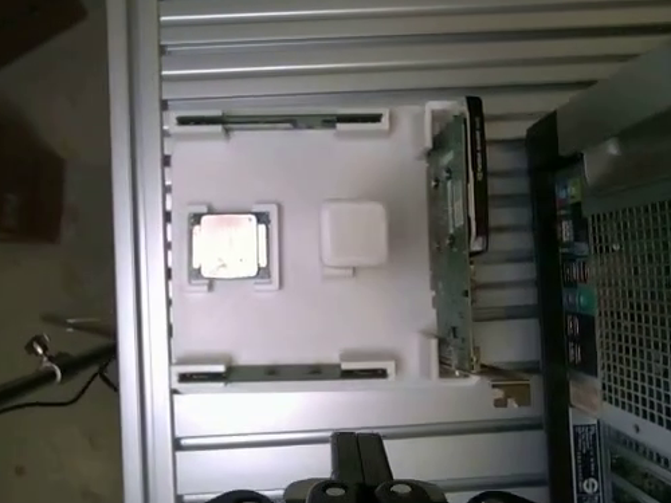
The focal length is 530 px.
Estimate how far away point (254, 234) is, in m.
0.351
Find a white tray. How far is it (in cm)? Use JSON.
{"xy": [293, 311], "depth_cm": 36.2}
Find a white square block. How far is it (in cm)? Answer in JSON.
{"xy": [354, 235], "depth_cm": 22.2}
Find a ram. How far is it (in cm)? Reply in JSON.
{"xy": [305, 373], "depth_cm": 34.9}
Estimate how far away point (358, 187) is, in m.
0.366
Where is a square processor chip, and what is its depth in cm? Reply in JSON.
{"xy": [227, 248], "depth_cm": 35.1}
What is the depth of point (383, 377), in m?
0.342
